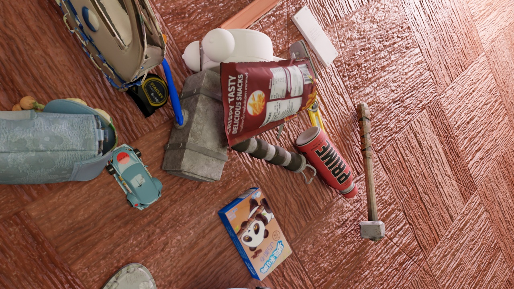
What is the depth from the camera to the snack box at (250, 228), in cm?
69.2
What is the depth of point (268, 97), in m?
0.581
